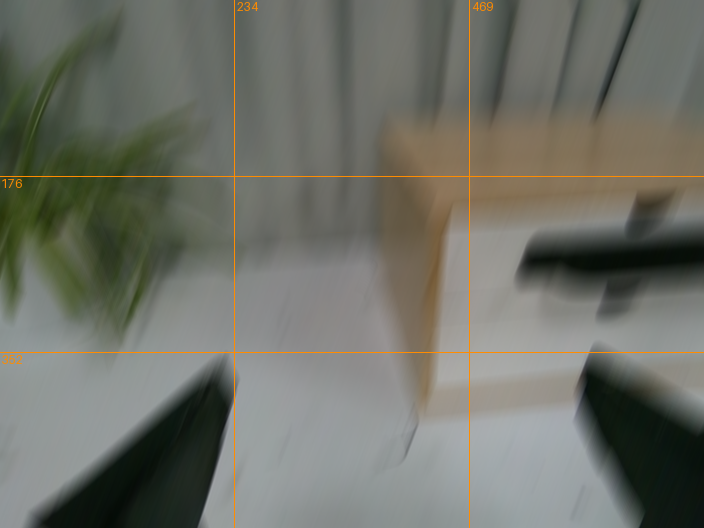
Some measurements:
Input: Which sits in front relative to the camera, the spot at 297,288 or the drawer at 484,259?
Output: the drawer at 484,259
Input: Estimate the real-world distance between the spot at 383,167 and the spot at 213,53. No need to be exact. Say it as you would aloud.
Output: twenty-four centimetres
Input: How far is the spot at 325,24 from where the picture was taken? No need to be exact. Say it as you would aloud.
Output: fifty-one centimetres
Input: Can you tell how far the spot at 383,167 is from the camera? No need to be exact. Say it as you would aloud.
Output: fifty-three centimetres
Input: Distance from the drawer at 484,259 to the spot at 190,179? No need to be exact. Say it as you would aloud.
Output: forty-two centimetres
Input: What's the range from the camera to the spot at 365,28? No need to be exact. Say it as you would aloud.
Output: fifty-one centimetres
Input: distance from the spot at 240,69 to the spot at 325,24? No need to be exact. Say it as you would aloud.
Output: eleven centimetres
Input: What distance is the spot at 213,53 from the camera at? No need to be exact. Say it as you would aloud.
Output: fifty-one centimetres
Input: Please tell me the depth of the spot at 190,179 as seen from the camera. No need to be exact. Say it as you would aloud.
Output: fifty-eight centimetres
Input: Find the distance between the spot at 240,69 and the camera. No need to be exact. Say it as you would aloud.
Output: fifty-three centimetres
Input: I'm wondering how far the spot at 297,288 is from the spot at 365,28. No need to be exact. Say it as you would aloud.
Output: thirty-three centimetres
